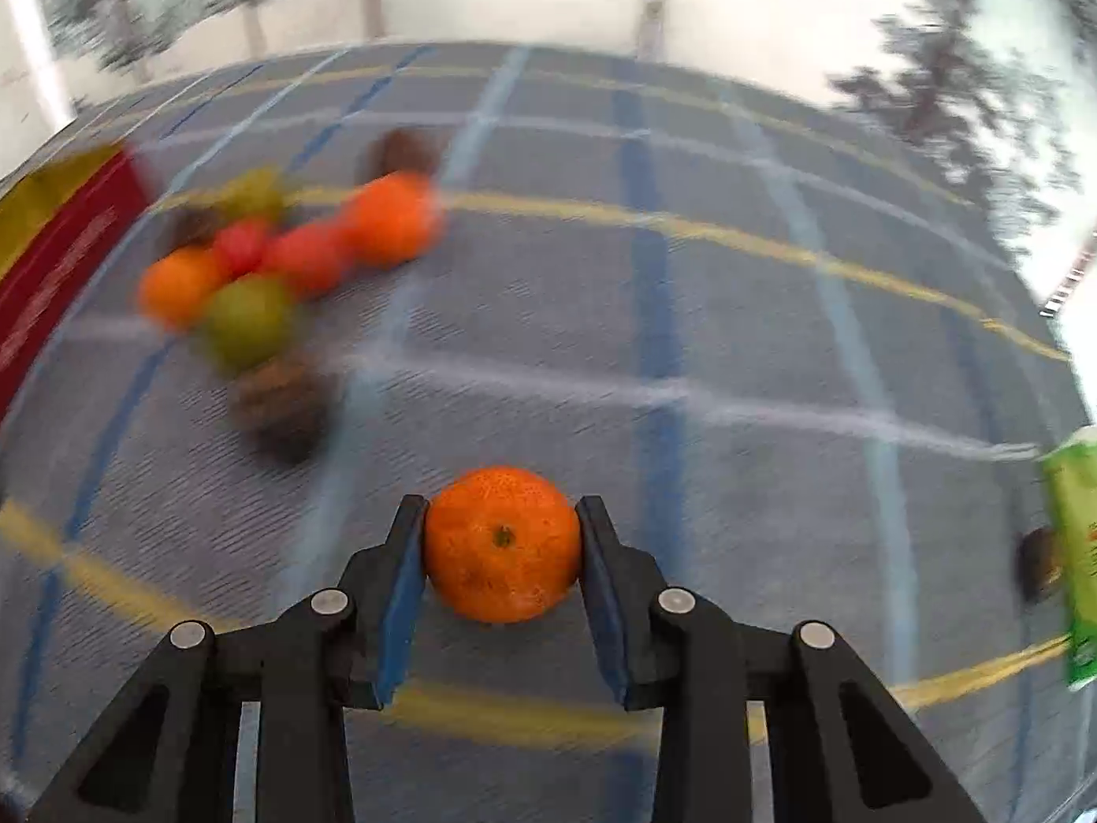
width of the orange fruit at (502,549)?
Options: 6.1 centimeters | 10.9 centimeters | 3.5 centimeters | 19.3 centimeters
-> 3.5 centimeters
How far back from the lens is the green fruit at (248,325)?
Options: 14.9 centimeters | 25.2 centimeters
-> 14.9 centimeters
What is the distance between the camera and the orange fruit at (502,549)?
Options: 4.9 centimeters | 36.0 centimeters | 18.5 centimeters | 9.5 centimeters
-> 9.5 centimeters
